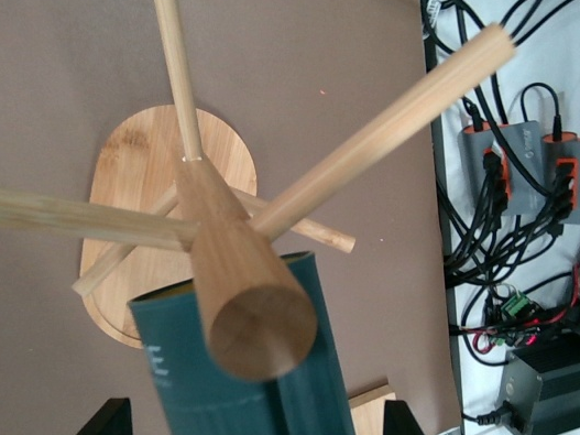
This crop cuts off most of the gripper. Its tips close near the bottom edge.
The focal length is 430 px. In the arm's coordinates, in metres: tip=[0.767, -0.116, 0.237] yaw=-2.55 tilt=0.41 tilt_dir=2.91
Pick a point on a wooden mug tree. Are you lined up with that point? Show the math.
Wooden mug tree: pixel (260, 322)
Where the gripper would land: (194, 237)
Gap right in the image ≈ -0.008 m (measured parallel to the ground, though from here the point appears right of the landing spot)
Gap up in the image ≈ 0.074 m (measured parallel to the ground, though from here the point appears below the landing spot)
Image right, in the arm's axes = (cos(yaw), sin(yaw)) = (cos(-2.55), sin(-2.55)) = (-0.830, -0.558)
Image up, in the arm's axes = (-sin(yaw), cos(yaw)) = (0.558, -0.830)
Move = gap right × image right + gap up × image up = -0.008 × (-0.830, -0.558) + 0.074 × (0.558, -0.830) = (0.048, -0.057) m
Target = tip + move = (0.767, -0.116) + (0.048, -0.057) = (0.815, -0.173) m
Length of the move = √(0.048² + (-0.057)²) = 0.075 m
Lined up (within 0.02 m)? 0.075 ≥ 0.02, so no
